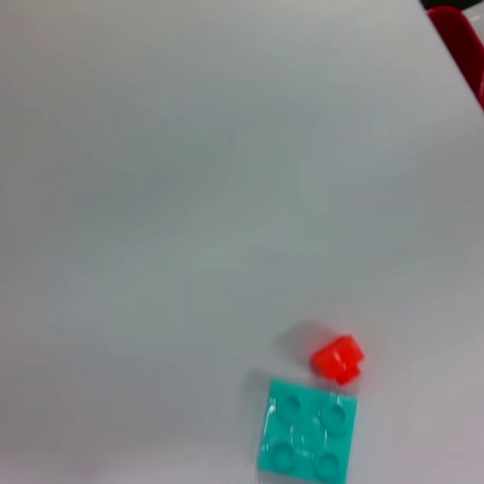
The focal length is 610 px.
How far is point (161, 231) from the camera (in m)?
0.24
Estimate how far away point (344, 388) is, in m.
0.23
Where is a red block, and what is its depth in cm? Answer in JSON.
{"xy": [337, 357], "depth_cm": 21.7}
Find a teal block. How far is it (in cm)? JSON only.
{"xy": [310, 440], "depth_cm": 21.5}
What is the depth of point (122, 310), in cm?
23.8
